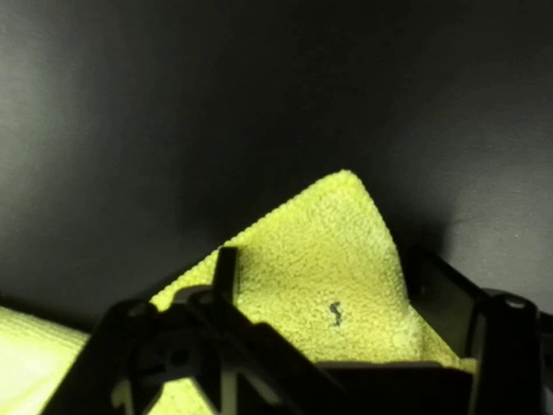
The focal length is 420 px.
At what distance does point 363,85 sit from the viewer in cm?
15.1

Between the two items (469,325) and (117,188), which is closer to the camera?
(469,325)

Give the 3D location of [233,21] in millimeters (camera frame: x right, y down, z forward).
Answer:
(-15, -64, 145)

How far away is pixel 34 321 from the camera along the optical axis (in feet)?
0.537

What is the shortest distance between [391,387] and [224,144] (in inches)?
3.88

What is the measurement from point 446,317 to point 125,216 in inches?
4.72

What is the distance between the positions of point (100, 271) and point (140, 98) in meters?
0.070

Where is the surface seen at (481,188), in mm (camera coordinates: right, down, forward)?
(75, -7, 161)

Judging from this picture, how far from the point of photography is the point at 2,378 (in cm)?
16.1

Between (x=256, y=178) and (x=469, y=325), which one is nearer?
(x=469, y=325)

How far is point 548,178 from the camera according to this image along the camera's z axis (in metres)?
0.161

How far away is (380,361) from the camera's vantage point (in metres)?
0.161

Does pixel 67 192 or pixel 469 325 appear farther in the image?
pixel 67 192

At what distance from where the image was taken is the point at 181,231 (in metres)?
0.163

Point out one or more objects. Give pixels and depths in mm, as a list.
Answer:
- yellow towel (316, 282): 155 mm

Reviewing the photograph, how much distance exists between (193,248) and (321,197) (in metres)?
0.054

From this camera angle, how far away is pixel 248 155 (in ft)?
0.513

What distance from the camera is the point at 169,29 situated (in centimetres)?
14.5
